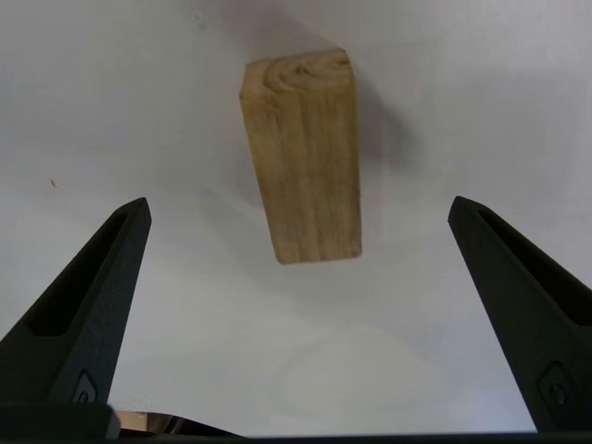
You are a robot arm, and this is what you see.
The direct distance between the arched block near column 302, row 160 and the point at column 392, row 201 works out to 6.1 cm.
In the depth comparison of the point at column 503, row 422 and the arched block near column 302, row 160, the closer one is the arched block near column 302, row 160.
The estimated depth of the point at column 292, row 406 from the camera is 26.4 cm.
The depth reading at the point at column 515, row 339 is 9.5 cm.
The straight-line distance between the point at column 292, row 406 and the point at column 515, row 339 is 20.2 cm.
